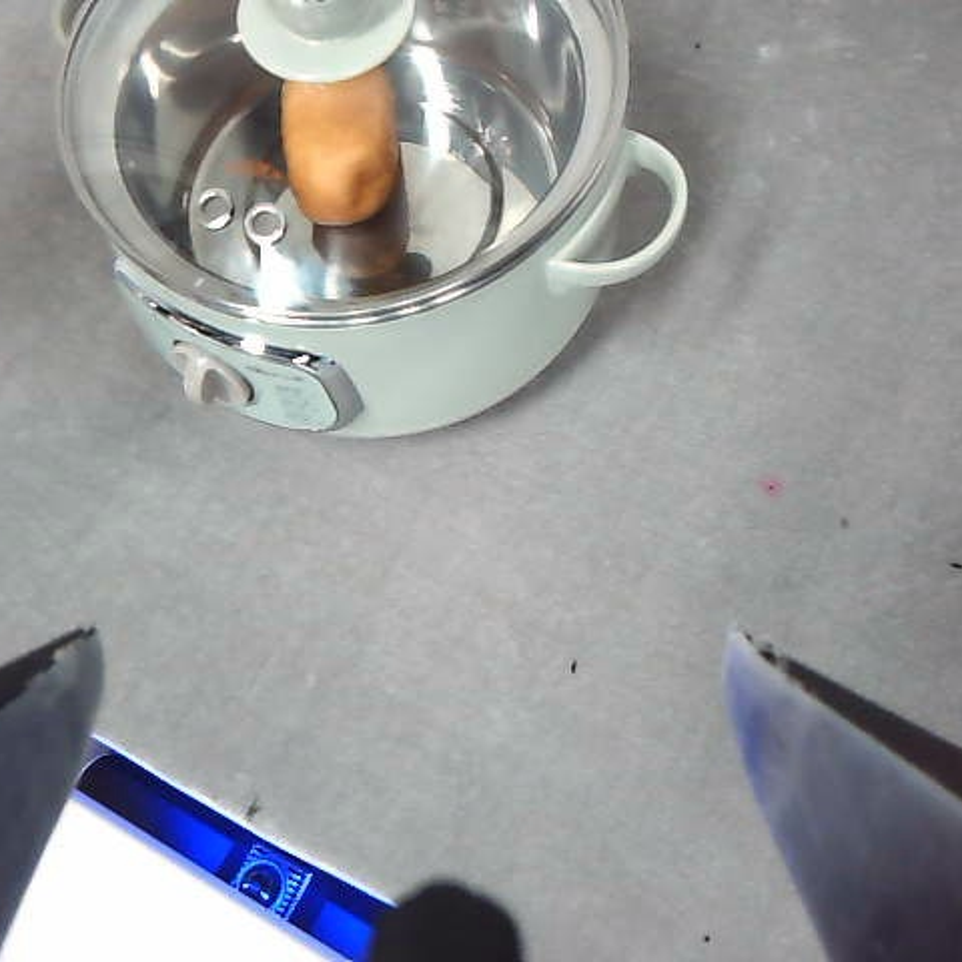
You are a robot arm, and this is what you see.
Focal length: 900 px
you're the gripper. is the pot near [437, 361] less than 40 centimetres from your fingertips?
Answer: yes
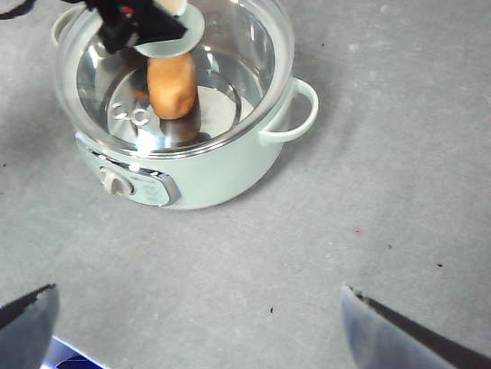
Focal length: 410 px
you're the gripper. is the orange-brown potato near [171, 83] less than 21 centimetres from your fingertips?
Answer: no
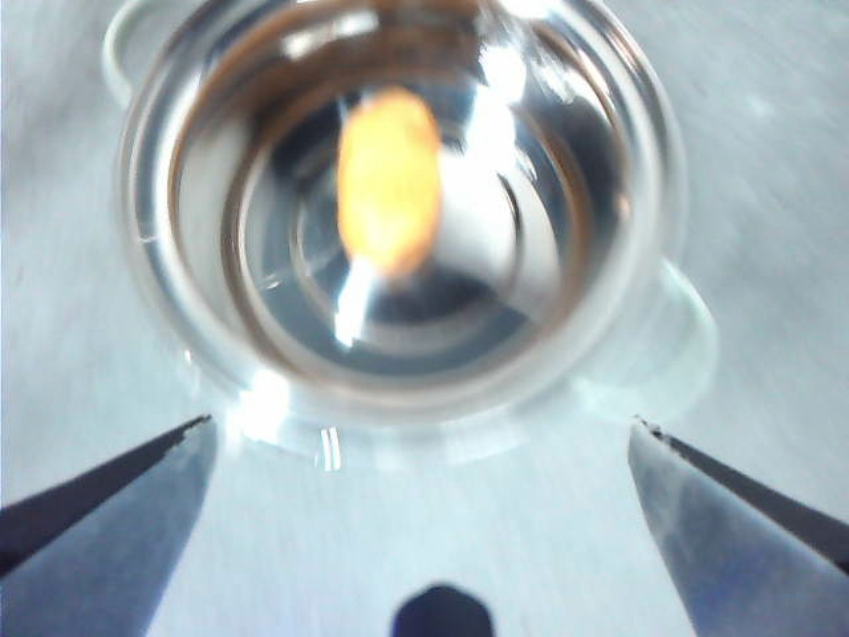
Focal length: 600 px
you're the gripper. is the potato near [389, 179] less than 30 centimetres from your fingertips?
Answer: yes
